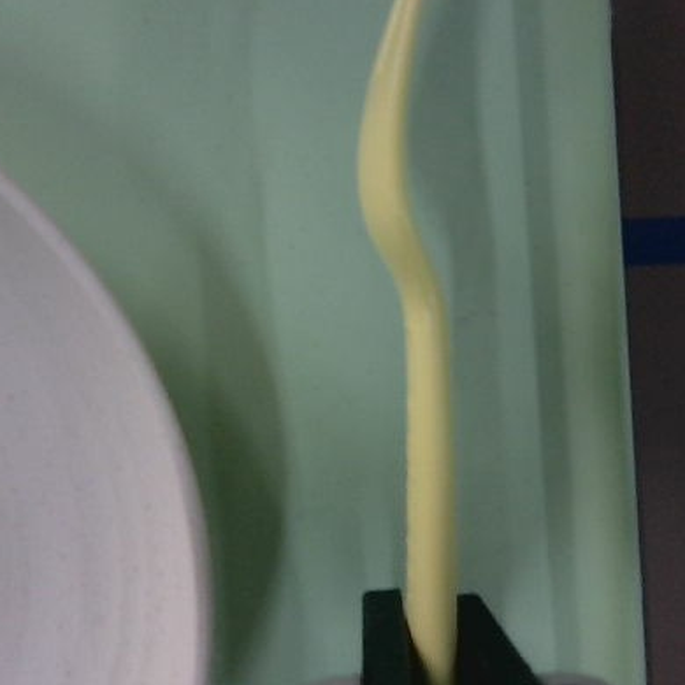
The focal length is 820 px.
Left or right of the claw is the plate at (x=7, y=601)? left
